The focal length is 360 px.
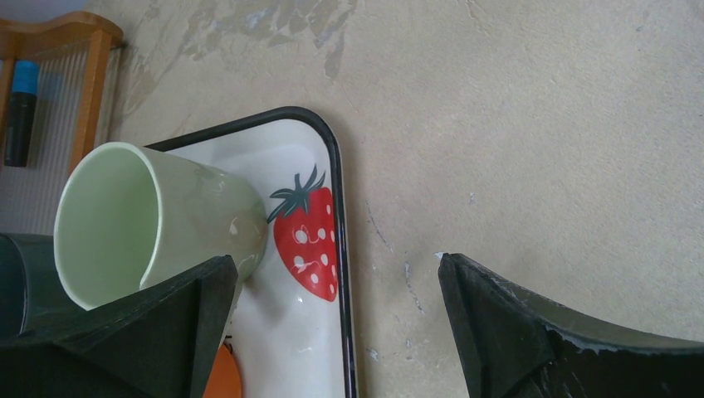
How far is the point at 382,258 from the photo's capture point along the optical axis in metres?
0.215

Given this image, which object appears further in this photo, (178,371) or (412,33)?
(412,33)

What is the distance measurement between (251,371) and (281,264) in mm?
75

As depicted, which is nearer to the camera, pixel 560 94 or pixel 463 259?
pixel 463 259

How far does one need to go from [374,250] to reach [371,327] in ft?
0.148

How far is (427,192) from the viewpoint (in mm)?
209

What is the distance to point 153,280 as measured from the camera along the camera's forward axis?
0.166 m

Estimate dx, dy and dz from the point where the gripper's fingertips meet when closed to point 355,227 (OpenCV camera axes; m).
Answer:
(0.007, -0.009, 0.076)

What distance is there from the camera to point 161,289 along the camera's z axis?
100 millimetres

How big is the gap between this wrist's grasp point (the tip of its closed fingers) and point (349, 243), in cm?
7.6

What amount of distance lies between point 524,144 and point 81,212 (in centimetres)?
25.1

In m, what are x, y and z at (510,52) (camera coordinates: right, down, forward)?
(0.087, -0.085, 0.201)

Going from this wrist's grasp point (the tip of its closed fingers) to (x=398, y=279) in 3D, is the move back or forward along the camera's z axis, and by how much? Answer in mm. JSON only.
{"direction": "forward", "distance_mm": 61}

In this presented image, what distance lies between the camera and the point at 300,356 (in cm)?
22.4

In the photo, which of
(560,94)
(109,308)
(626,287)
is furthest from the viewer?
(560,94)

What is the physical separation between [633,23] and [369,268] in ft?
0.622

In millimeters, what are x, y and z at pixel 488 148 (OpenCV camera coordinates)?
(73, -30, 199)

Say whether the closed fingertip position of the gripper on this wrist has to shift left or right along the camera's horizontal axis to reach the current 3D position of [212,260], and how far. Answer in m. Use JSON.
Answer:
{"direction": "left", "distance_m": 0.045}

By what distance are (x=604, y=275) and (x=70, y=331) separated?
0.202 metres

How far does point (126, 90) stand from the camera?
0.338 meters

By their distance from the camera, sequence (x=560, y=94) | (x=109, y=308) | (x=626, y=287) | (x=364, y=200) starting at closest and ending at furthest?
(x=109, y=308) < (x=626, y=287) < (x=560, y=94) < (x=364, y=200)

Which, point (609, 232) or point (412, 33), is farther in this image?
point (412, 33)

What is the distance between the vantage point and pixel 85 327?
0.245 feet

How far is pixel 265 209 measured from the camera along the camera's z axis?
249 mm

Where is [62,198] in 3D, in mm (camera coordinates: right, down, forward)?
(-164, -2, 196)

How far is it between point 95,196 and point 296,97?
0.460 feet

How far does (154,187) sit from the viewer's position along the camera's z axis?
0.226 meters
